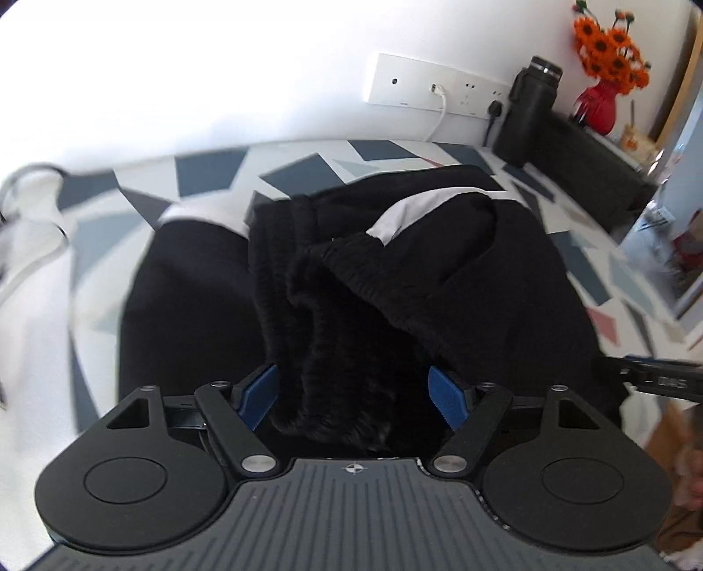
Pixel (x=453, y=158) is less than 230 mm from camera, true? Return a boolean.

false

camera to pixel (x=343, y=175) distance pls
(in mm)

415 mm or so.

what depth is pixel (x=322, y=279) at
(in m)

Looks like 0.151 m.

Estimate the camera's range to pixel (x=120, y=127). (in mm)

The depth is 311 mm.

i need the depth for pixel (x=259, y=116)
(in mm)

409 mm from the camera.

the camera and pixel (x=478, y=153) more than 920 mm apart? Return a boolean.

false

